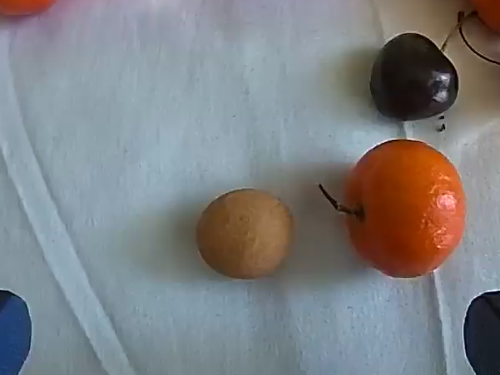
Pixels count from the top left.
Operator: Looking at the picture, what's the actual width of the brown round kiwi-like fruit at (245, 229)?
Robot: 1.0 inches
